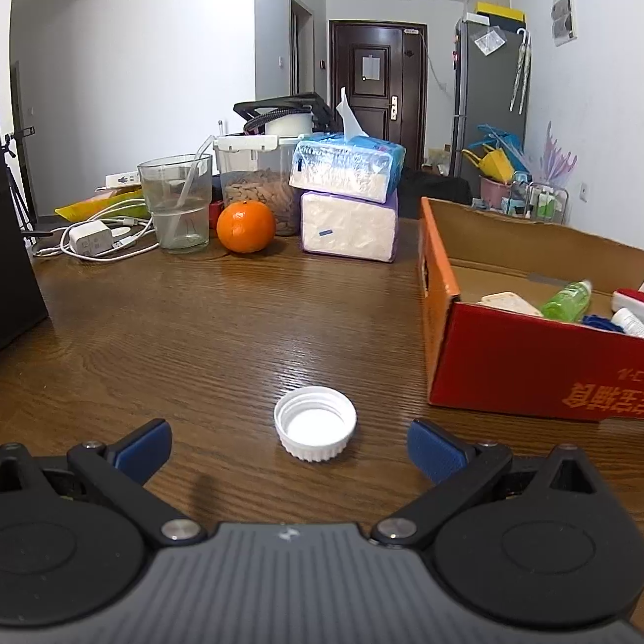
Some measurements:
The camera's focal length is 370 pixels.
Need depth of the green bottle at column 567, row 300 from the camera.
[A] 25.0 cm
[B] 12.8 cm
A

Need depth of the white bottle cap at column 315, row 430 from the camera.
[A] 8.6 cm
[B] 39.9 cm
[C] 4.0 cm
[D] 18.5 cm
D

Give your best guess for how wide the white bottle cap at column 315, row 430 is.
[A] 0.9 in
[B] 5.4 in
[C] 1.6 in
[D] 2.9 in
C

